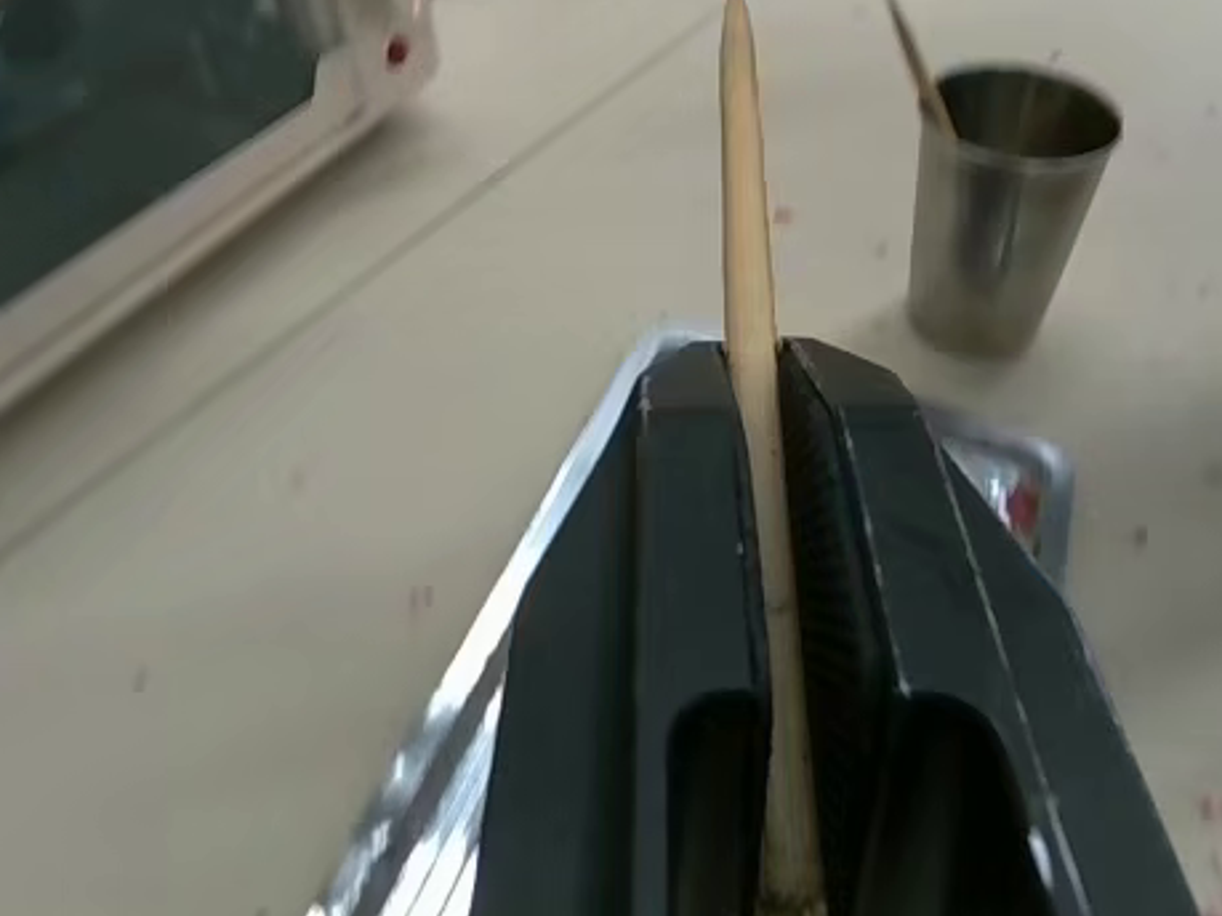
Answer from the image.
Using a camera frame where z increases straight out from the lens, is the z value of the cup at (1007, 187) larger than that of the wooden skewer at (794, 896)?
yes

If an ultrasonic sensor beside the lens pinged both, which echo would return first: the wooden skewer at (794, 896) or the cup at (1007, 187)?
the wooden skewer

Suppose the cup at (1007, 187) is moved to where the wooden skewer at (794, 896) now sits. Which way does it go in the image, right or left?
left

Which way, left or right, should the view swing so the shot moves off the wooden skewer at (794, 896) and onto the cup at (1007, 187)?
right

